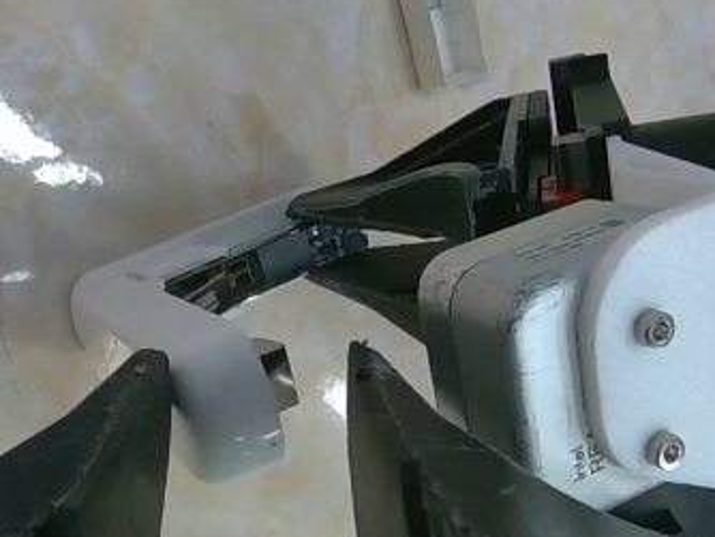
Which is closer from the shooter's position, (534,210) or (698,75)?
(534,210)

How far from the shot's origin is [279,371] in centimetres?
16.5

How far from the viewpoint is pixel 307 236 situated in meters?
0.274

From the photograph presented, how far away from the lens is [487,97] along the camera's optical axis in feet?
1.232

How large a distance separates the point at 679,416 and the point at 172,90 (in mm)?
192

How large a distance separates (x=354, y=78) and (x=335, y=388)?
0.118 m

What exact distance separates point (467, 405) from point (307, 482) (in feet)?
0.621

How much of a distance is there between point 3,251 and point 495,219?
13.9 centimetres

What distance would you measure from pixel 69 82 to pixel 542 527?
21.2 cm

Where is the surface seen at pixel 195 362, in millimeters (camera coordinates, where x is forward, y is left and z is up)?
(154, 30, -18)

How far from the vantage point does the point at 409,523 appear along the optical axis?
8.1 centimetres

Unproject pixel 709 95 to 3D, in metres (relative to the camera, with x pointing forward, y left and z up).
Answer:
(0.510, -0.202, 0.101)

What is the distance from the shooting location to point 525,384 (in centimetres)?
12.0

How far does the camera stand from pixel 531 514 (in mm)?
79

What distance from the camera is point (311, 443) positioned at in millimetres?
310

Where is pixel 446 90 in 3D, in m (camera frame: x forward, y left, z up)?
(0.356, -0.036, 0.074)

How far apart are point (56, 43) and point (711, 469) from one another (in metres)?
0.203

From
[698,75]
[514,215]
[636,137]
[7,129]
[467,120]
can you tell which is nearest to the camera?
[514,215]

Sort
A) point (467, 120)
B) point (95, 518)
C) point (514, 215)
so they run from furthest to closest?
1. point (467, 120)
2. point (514, 215)
3. point (95, 518)

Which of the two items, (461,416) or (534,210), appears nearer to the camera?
(461,416)

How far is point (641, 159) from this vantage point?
158 mm

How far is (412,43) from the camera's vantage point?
0.339 meters
